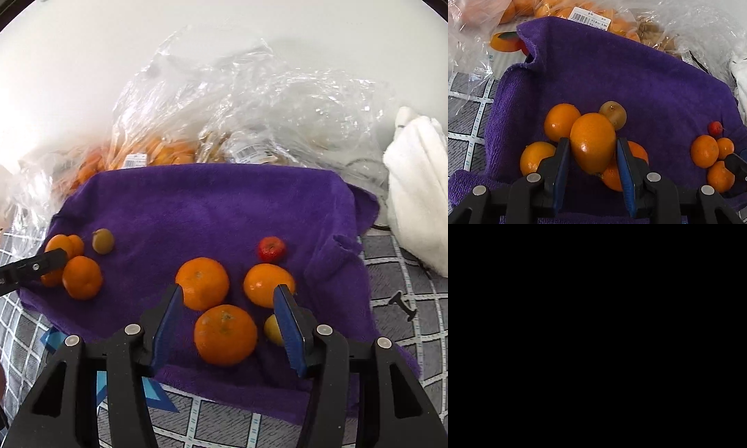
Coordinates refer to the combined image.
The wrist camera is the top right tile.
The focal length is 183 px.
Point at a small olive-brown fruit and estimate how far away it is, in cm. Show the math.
Location: (613, 111)
Opposite edges: (604, 103), (624, 124)
Span in pixels = √((624 − 604)² + (124 − 103)²) = 29 px
Real span ≈ 2.7 cm
Distance from the camera = focal length × real span / span in pixels = 183 × 2.7 / 29 = 17.0 cm
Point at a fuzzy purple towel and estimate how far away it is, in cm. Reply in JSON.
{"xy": [626, 80], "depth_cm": 22.6}
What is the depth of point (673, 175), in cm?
17.0
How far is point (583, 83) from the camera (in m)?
0.20
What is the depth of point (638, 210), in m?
0.06
